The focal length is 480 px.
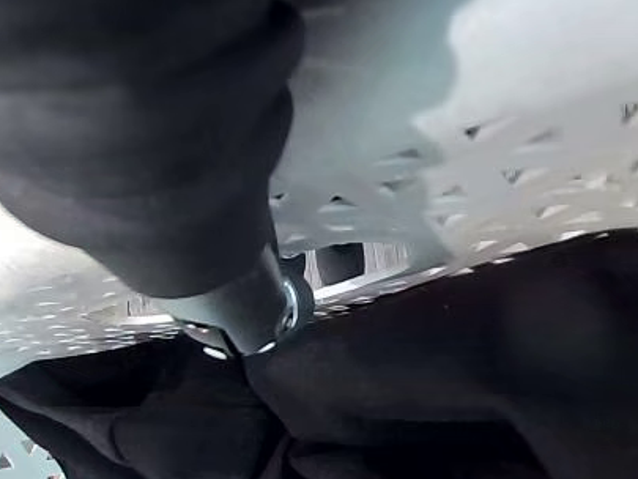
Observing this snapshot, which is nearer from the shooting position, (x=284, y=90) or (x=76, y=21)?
(x=76, y=21)

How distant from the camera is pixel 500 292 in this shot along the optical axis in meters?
0.149

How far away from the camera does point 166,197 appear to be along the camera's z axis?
63 mm

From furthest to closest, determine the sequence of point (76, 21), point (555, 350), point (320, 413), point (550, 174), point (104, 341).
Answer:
point (104, 341) > point (320, 413) > point (555, 350) > point (550, 174) > point (76, 21)

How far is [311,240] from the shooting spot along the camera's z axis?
12.2cm

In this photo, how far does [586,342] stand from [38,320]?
16.9cm

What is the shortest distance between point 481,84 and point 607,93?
0.064 feet

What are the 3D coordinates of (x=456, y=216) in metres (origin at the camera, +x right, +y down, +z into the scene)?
(0.033, -0.005, 0.110)

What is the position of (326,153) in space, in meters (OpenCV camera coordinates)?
(0.002, -0.015, 0.084)

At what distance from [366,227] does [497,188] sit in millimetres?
33

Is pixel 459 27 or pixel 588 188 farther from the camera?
pixel 588 188

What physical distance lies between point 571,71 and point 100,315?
0.159m

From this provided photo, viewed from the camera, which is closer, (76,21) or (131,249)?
(76,21)

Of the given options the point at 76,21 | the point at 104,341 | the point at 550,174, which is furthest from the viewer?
the point at 104,341

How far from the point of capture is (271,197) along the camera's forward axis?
0.101 meters

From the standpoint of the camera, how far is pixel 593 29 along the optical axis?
0.054 m

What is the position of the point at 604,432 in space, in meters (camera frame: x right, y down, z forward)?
(0.081, 0.055, 0.129)

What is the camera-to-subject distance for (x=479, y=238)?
123mm

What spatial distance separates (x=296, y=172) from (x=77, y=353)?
6.83 inches

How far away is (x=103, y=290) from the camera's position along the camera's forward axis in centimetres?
13.7

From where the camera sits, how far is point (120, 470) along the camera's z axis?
21.5cm

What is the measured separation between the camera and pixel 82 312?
0.160 metres

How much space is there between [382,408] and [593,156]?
107mm
